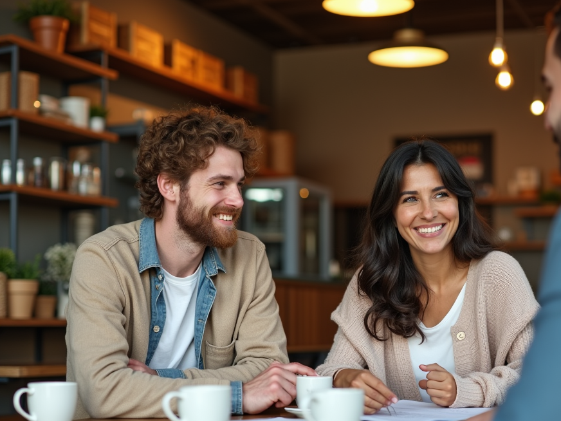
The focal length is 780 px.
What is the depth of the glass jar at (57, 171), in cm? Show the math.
Opposite edges: (56, 157), (56, 190)
True span ≈ 19.9 cm
Span in pixels = 190 − 157 = 33 px
Depth = focal length × true span ÷ span in pixels = 780 × 19.9 ÷ 33 = 470.4 cm
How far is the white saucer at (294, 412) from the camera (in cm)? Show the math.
Opposite edges: (284, 407), (303, 418)
True span ≈ 4.4 cm
Span in pixels = √((303 − 284)² + (418 − 407)²) = 22 px
Depth = focal length × true span ÷ span in pixels = 780 × 4.4 ÷ 22 = 156.0 cm
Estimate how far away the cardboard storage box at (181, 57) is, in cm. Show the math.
Opposite edges: (166, 42), (196, 78)
True span ≈ 37.2 cm
Span in pixels = √((196 − 166)² + (78 − 42)²) = 47 px
Depth = focal length × true span ÷ span in pixels = 780 × 37.2 ÷ 47 = 617.4 cm
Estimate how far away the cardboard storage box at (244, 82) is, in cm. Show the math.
Opposite edges: (226, 68), (257, 103)
True span ≈ 40.6 cm
Span in pixels = √((257 − 226)² + (103 − 68)²) = 47 px
Depth = focal length × true span ÷ span in pixels = 780 × 40.6 ÷ 47 = 673.8 cm
